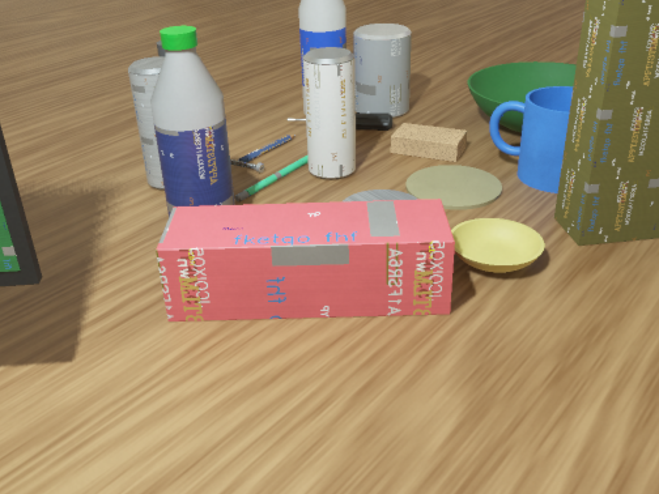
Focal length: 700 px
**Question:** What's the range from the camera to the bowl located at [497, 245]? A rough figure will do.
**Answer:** Its depth is about 25 in.

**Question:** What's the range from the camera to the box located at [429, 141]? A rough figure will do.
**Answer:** Its depth is about 31 in.

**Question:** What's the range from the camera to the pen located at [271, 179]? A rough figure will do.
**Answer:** Its depth is about 30 in.

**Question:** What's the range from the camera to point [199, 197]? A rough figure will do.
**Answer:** Its depth is about 24 in.

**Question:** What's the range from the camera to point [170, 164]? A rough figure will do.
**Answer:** Its depth is about 24 in.

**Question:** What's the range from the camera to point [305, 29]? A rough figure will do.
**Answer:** Its depth is about 34 in.

